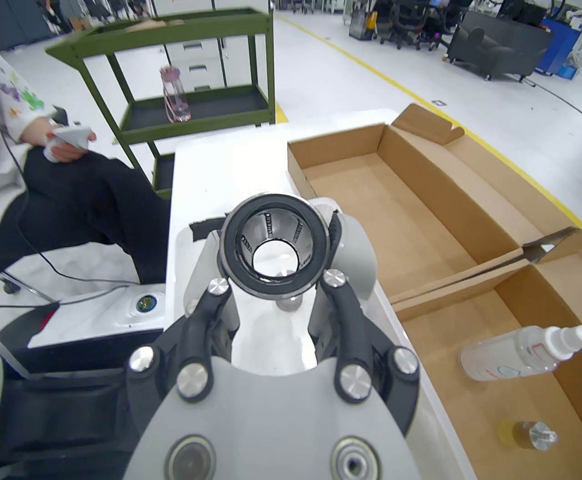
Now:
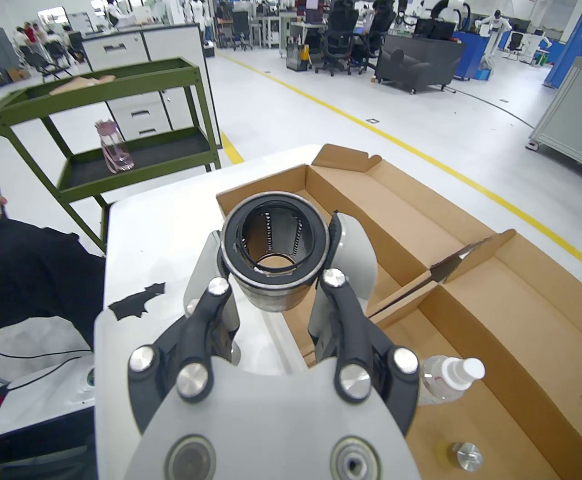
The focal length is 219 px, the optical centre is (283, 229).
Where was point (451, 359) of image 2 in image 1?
[553, 328]
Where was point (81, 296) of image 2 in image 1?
[141, 226]
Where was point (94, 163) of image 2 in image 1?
[153, 111]
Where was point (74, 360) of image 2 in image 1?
[125, 287]
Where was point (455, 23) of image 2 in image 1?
[547, 9]
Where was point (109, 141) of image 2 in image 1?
[171, 89]
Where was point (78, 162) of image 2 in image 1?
[139, 108]
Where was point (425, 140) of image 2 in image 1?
[495, 132]
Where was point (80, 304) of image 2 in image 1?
[139, 237]
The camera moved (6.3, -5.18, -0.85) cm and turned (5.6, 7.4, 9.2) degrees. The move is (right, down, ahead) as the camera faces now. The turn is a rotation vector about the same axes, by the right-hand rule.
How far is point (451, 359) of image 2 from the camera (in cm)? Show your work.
Match in image 1: (553, 328)
Lens distortion: too large to triangulate
Depth by eye ≈ 17.6 cm
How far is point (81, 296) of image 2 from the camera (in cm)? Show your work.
Match in image 1: (141, 226)
Lens distortion: too large to triangulate
Depth by eye ≈ 48.2 cm
